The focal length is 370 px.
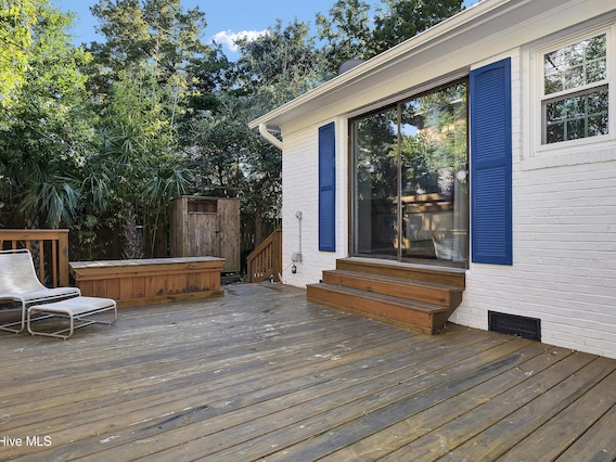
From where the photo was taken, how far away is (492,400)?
2010mm

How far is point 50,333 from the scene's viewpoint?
3.23 m

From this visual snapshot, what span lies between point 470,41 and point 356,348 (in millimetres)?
2956

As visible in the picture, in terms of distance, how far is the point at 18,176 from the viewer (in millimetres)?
5328

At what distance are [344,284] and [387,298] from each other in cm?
88

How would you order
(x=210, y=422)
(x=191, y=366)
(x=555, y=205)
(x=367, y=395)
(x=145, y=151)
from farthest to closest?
(x=145, y=151) > (x=555, y=205) > (x=191, y=366) > (x=367, y=395) > (x=210, y=422)

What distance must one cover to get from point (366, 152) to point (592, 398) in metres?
3.59

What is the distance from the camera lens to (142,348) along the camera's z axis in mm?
2862

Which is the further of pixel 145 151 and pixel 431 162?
pixel 145 151

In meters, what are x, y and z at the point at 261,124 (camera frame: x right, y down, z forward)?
(-0.76, -1.75, 6.12)

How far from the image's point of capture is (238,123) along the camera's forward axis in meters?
8.84

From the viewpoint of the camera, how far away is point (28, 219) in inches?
215

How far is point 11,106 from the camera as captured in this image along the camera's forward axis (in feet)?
14.8

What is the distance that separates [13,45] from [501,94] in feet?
17.4

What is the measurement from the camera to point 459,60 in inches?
144

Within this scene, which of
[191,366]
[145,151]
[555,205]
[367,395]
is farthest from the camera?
[145,151]

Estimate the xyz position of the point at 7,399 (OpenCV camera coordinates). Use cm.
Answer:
(-160, 89, 196)

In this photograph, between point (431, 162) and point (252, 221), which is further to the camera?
point (252, 221)

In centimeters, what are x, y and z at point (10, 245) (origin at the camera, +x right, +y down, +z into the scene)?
(-413, 20, 511)

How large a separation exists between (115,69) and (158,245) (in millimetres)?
5765

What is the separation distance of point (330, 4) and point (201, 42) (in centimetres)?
405

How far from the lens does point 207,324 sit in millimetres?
3600

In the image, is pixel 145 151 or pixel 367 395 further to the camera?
pixel 145 151
